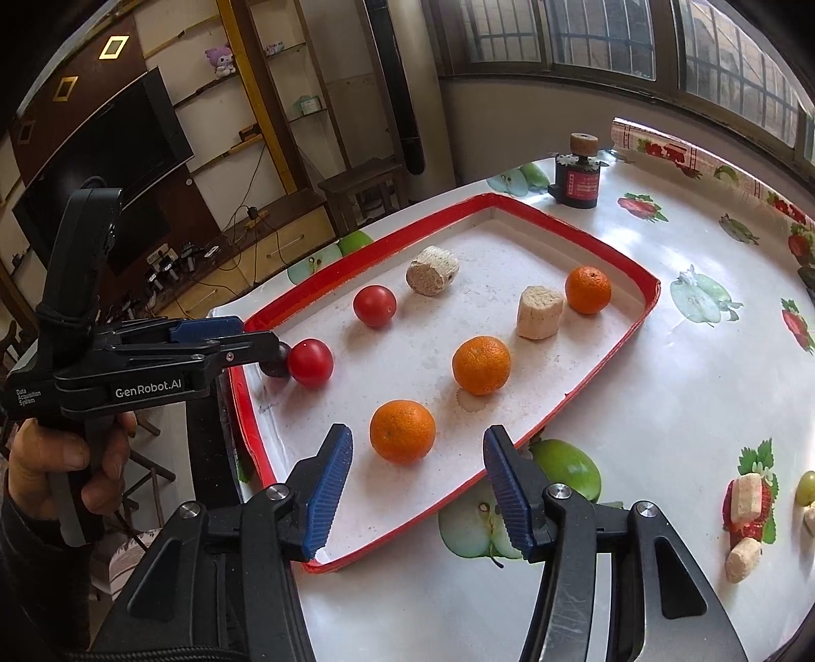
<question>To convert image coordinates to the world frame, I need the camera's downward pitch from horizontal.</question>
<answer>~47 degrees.</answer>
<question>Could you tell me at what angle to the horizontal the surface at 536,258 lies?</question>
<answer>~0 degrees.</answer>
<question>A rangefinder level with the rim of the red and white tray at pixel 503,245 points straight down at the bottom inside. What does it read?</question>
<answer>~2.6 cm.</answer>
